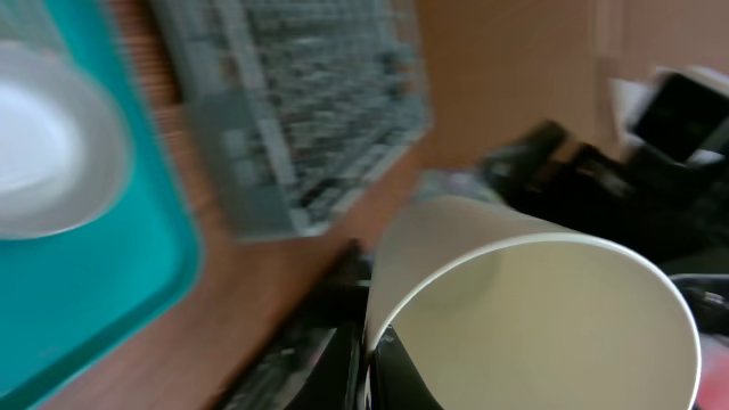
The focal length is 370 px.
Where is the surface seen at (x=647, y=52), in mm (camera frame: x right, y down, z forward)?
(541, -295, 704)

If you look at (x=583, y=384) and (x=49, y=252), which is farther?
(x=49, y=252)

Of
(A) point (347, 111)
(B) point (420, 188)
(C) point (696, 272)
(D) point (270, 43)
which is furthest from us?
(B) point (420, 188)

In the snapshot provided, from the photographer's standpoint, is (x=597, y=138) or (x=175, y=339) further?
(x=597, y=138)

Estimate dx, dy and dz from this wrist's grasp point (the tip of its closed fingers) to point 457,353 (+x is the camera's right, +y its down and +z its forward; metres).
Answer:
(0.034, 0.020, 0.039)

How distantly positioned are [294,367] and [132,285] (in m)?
0.24

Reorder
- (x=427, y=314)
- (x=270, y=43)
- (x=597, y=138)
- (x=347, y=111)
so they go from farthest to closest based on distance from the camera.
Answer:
(x=597, y=138) > (x=347, y=111) > (x=270, y=43) > (x=427, y=314)

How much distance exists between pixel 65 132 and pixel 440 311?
309mm

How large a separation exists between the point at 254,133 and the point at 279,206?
0.08 meters

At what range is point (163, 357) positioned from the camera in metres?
0.35

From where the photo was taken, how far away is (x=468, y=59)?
0.84 metres

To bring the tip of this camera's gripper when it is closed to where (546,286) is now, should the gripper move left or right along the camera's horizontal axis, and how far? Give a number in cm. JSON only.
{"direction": "right", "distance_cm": 6.2}

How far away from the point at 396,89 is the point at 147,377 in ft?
2.15

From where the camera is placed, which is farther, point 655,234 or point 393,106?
point 393,106

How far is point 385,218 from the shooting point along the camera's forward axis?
2.653 ft

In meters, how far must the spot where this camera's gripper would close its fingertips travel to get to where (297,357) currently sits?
0.44

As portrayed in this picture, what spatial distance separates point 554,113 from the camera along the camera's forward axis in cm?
81.3

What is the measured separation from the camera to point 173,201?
35.5 centimetres

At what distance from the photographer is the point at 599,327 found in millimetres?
109

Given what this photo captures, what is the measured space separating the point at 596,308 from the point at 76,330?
0.35m

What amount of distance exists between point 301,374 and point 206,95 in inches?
14.44

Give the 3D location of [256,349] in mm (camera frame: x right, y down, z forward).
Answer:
(-137, 178, 460)

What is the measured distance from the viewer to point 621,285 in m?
0.10

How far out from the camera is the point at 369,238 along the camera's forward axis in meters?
0.74

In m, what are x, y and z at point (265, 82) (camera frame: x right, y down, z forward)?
(-0.126, -0.156, 0.465)

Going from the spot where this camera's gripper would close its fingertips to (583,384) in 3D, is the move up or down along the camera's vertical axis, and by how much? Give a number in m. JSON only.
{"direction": "down", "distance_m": 0.021}

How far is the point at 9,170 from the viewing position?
25.4cm
